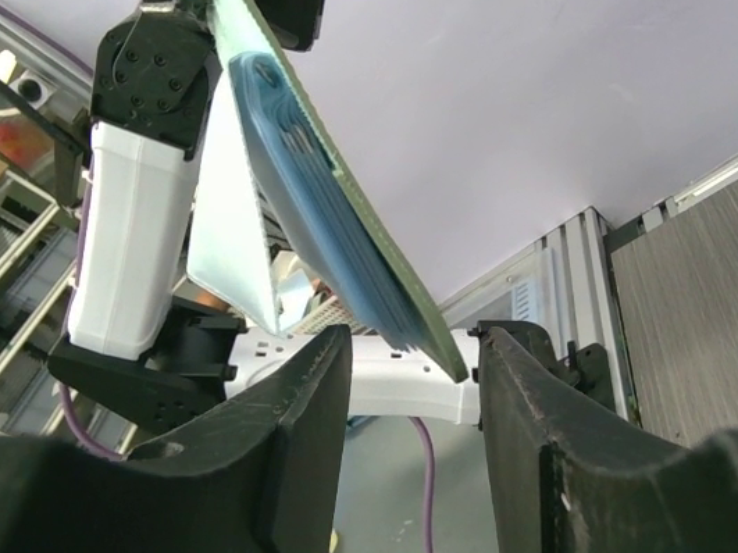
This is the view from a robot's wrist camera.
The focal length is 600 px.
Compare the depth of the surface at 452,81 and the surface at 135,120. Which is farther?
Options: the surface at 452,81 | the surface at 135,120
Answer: the surface at 452,81
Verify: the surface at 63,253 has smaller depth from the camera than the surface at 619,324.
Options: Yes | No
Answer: No
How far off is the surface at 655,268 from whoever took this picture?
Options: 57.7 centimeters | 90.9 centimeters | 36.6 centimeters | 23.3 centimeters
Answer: 57.7 centimeters
